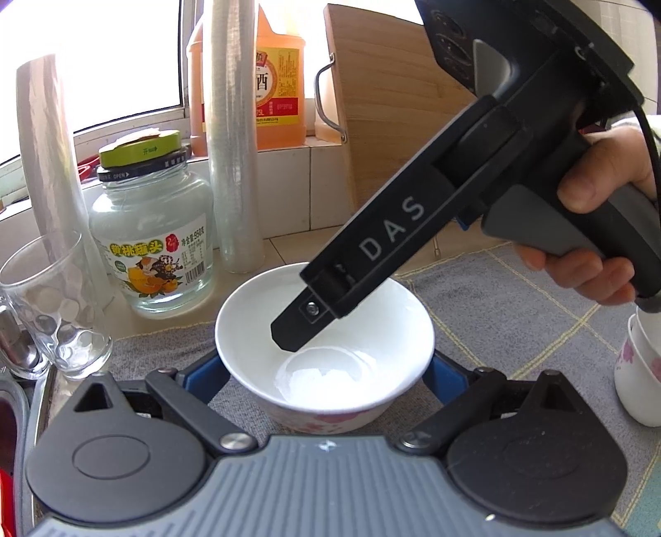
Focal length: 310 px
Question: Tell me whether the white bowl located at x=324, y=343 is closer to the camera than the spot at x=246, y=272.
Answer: yes

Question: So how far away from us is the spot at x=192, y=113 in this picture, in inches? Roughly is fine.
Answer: 12 inches

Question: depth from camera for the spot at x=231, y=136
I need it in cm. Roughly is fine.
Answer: 24 centimetres

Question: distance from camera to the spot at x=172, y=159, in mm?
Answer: 202 millimetres

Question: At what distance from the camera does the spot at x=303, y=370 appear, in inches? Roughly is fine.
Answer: 7 inches

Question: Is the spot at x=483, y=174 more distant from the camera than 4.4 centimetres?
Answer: yes

